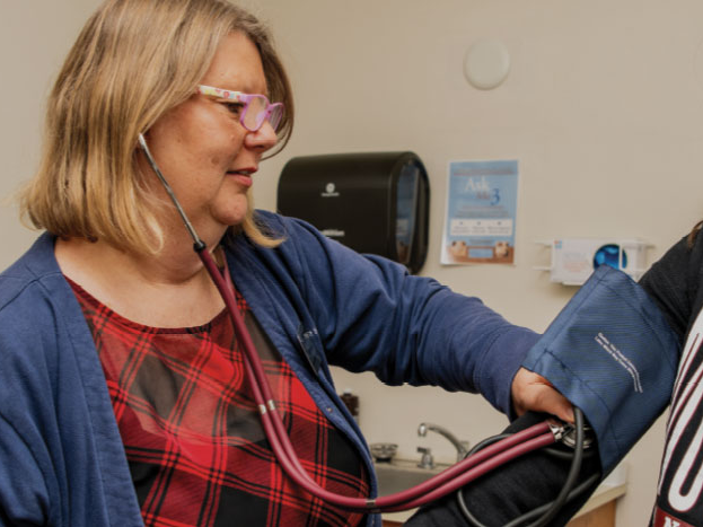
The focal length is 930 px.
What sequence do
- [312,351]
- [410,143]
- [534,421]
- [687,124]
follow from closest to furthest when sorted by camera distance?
[534,421] → [312,351] → [687,124] → [410,143]

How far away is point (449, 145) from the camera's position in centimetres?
239

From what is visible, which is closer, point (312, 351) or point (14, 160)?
point (312, 351)

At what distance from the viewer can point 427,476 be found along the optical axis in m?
2.26

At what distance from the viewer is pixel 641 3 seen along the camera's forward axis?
2.10m

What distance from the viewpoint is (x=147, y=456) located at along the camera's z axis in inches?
37.2

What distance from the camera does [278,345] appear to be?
3.57 feet

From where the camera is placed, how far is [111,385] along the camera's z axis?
0.95 metres

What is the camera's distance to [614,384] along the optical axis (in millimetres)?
948

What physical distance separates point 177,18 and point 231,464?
0.48 m

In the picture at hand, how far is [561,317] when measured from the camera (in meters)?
1.03

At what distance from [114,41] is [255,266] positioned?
1.02 feet

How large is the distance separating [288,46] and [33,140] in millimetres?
814

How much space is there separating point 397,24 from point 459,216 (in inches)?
21.8

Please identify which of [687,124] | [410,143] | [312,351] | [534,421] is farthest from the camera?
[410,143]

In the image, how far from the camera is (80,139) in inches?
40.5

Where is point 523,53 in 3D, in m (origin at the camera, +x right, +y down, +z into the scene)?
(0.42, -0.52, 2.27)

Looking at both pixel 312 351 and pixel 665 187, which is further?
pixel 665 187

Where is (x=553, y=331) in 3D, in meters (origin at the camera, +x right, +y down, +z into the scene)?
(0.22, 0.07, 1.01)

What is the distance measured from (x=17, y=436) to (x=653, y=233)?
62.9 inches

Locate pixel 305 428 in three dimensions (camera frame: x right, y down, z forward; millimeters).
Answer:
(-52, 188, 1060)

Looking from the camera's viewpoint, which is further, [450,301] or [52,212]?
[450,301]

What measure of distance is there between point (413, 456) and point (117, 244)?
1.56 meters
